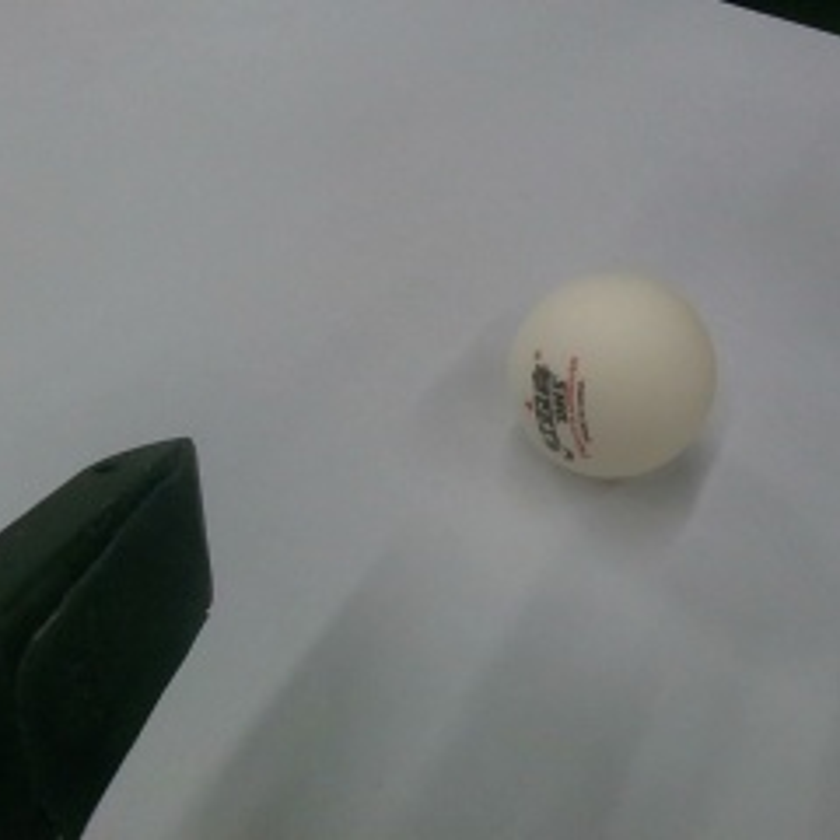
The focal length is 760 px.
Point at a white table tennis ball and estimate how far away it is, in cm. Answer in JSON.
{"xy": [614, 362], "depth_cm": 13.2}
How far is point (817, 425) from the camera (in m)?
0.176
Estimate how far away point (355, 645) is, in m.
0.129
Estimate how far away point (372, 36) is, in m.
0.292
